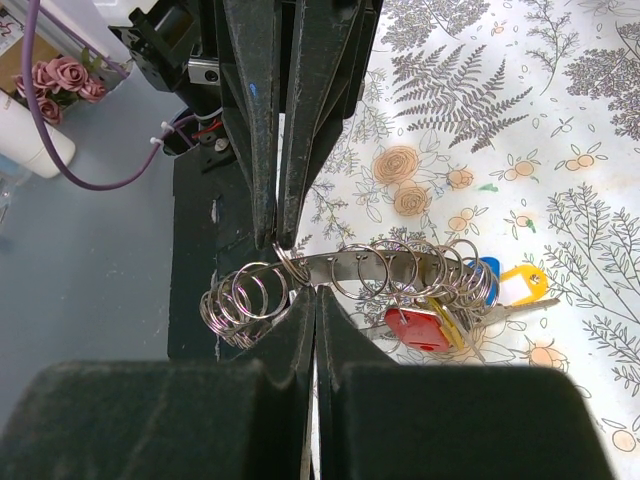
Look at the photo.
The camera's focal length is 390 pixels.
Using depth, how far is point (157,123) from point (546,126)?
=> 0.494m
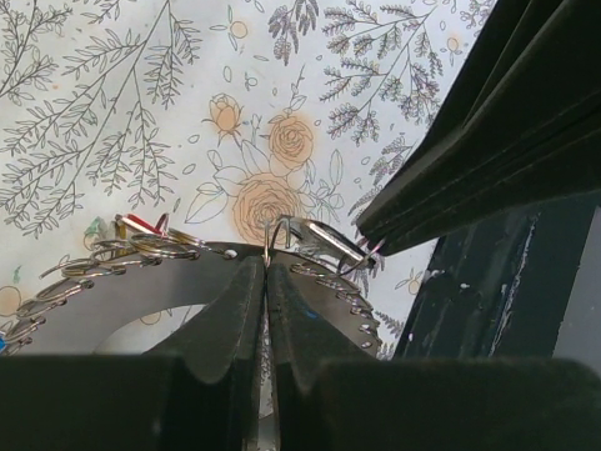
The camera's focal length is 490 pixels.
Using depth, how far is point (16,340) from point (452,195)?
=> 0.136m
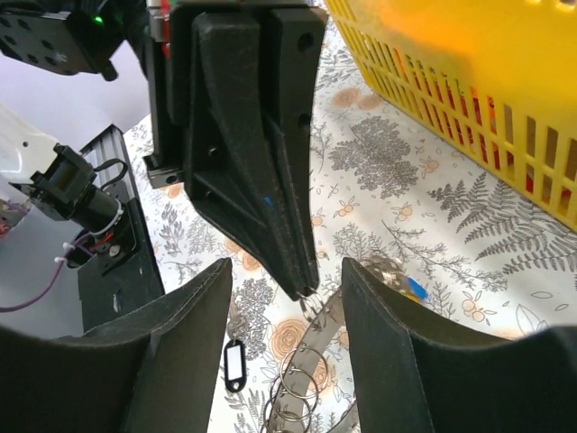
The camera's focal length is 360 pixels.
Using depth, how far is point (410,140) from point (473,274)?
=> 0.170m
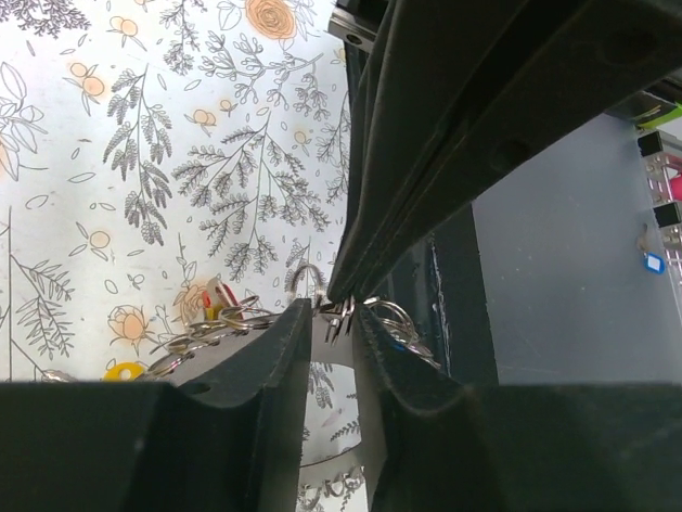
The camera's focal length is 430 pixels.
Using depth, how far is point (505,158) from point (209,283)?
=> 0.188m
